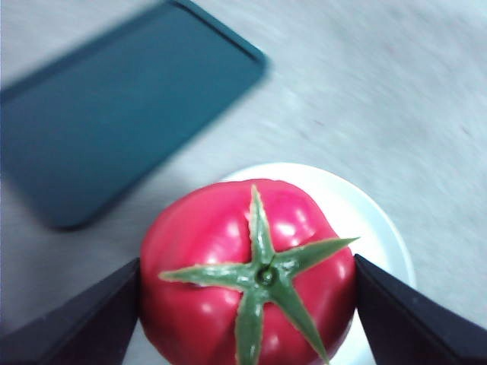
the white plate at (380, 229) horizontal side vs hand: Right
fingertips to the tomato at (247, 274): 2.2 cm
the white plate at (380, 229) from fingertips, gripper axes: Right: 11.3 cm, down: 7.2 cm, forward: 16.2 cm
